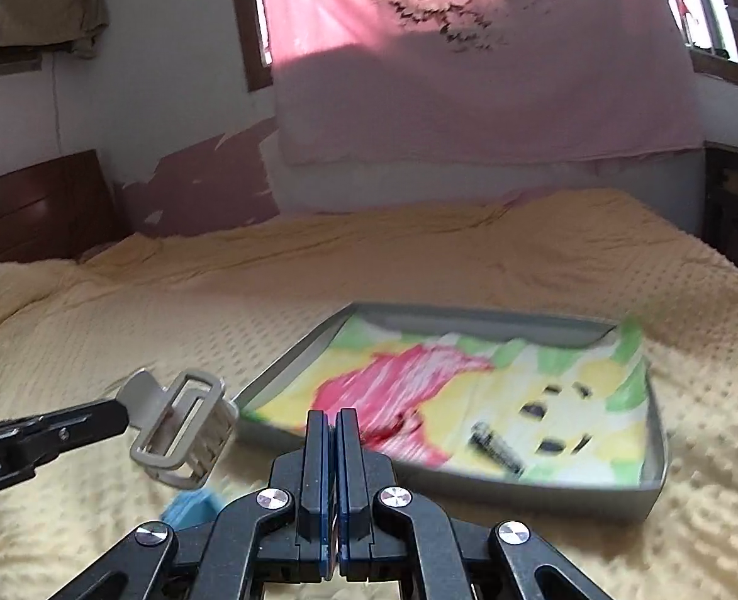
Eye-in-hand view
(1) How much depth separates point <631, 470> from point <65, 45>, in m?
Solution: 0.838
(2) Which of these is closer to the viewer: point <378, 465> or point <447, 245>?
Solution: point <378, 465>
(3) For my depth test, please say which of point <401, 262> and point <241, 305> is the farther object.
Solution: point <401, 262>
(4) Estimate how far from the lens point <153, 31> is. (in m)
Solution: 1.104
(5) How far apart are point <241, 305> and point <401, 262> in real space, point to point, in m?
Solution: 0.384
(6) How far do you reckon point <631, 470> is from point <378, 465>, in m?
Solution: 0.242
(7) What is the Euclidean distance between point <153, 31> and point <447, 245>, in m?
Solution: 1.418
